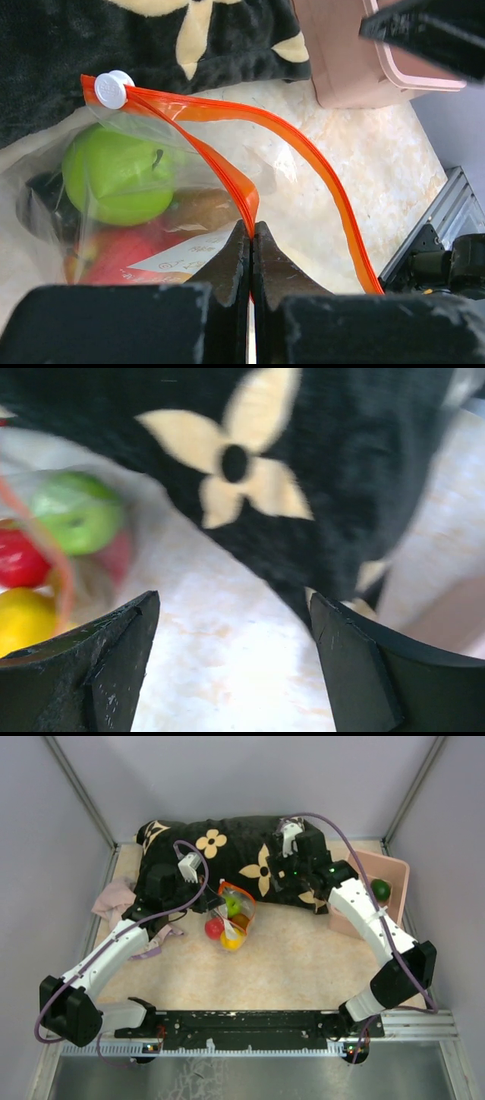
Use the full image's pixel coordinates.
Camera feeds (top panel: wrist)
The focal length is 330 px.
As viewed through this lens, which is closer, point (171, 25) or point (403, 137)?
point (171, 25)

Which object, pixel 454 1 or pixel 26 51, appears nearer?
pixel 454 1

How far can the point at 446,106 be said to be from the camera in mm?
681

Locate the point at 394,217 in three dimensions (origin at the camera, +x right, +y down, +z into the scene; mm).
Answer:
(270, 62, 566)

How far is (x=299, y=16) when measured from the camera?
0.509 metres

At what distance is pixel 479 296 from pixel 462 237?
0.281 feet

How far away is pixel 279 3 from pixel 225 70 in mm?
88

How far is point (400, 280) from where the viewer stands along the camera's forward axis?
52.9 centimetres

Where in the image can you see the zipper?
(315, 162)

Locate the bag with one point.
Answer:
(193, 175)

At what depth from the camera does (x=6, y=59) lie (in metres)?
0.191

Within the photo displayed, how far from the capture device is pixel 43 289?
3.5cm

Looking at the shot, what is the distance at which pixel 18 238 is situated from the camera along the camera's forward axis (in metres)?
0.284

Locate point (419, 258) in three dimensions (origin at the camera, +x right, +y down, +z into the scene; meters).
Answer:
(0.298, 0.129, 0.533)

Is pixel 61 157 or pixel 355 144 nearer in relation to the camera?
pixel 61 157

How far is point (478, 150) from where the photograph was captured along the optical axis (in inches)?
26.78

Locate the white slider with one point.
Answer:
[112,89]

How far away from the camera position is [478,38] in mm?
170

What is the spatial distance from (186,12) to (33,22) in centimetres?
11.6

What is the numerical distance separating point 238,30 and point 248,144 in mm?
148

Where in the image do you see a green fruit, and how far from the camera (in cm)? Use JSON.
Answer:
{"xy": [117, 175], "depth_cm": 21.8}
